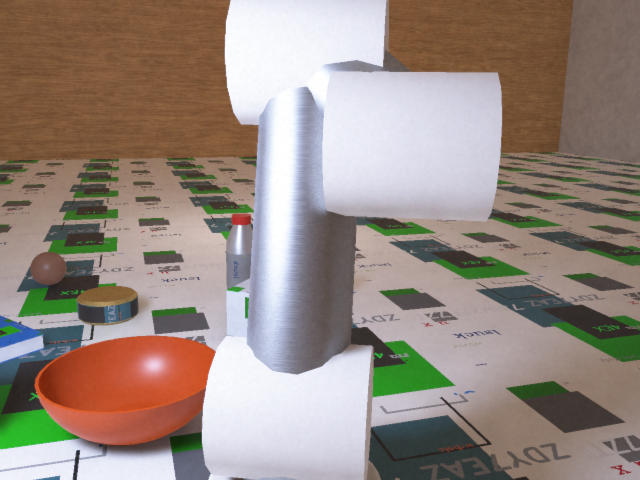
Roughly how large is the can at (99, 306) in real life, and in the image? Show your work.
True size ≈ 8.3 cm
Edges: (77, 306), (138, 306)
Size in the image = 138 − 77 = 61 px
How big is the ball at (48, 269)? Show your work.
True size ≈ 5.4 cm
Edges: (48, 252), (48, 284)
Size in the image = 284 − 252 = 32 px
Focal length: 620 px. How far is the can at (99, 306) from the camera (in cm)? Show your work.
Distance from the camera = focal length × true size ÷ size in the image = 620 × 8.3 ÷ 61 = 84.4 cm
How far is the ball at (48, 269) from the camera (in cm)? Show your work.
Distance from the camera = focal length × true size ÷ size in the image = 620 × 5.4 ÷ 32 = 104.6 cm
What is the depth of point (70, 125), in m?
3.054
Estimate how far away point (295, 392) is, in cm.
41.5
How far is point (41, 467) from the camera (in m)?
0.541
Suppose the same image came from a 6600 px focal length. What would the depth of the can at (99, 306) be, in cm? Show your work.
Distance from the camera = focal length × true size ÷ size in the image = 6600 × 8.3 ÷ 61 = 898.0 cm
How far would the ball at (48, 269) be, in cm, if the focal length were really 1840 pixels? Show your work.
Distance from the camera = focal length × true size ÷ size in the image = 1840 × 5.4 ÷ 32 = 310.5 cm
